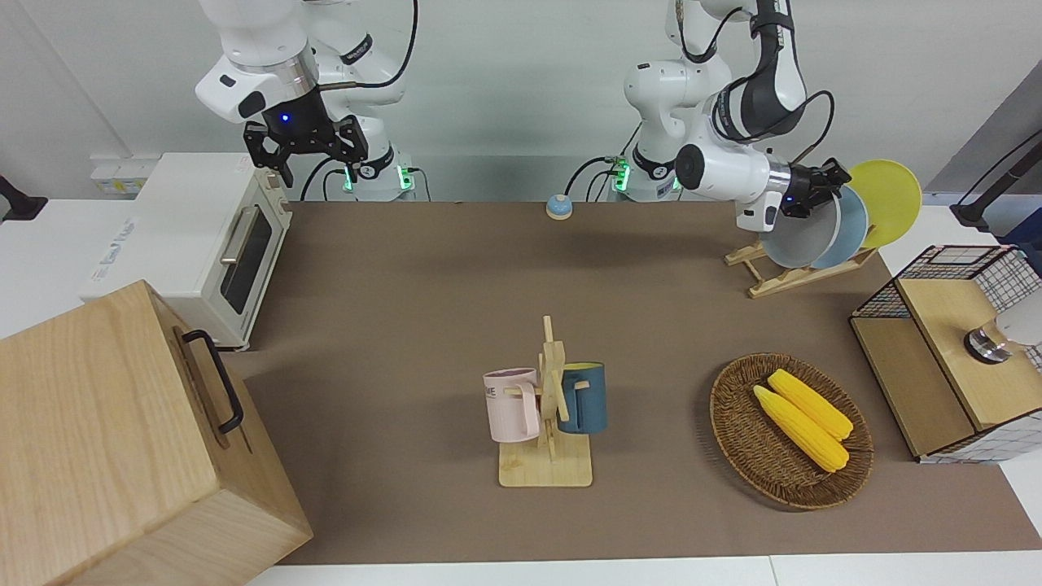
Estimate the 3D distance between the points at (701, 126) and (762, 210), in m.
0.178
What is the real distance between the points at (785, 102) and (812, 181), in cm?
22.5
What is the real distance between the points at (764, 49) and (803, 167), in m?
0.232
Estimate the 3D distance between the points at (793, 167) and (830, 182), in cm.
10.9
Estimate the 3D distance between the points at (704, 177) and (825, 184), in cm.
28.8
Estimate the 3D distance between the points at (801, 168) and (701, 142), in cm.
20.9
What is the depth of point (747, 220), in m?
0.875
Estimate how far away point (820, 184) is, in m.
0.885
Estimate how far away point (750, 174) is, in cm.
80.0
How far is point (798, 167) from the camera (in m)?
0.851
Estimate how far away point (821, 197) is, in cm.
91.6
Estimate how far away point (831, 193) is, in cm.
91.2
